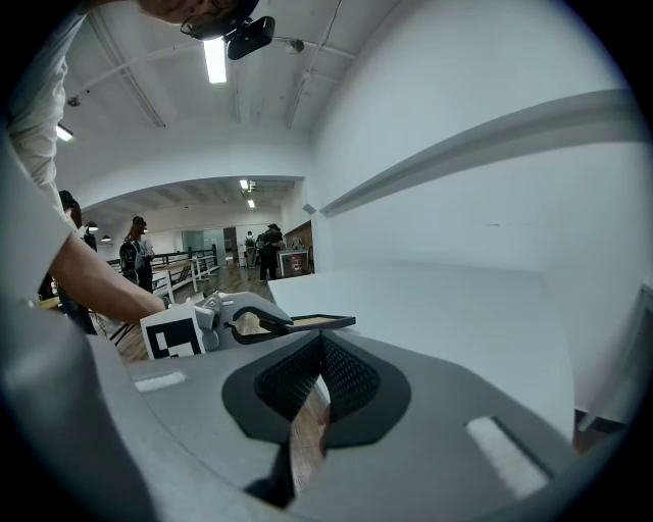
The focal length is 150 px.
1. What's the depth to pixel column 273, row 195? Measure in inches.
The depth is 191.0 in.
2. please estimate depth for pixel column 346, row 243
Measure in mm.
Around 1992 mm.
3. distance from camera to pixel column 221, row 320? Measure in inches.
6.8 in or so.
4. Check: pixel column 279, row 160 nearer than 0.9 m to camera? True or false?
False
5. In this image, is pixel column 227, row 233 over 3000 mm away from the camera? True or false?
True
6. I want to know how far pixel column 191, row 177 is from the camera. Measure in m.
The depth is 1.733 m.
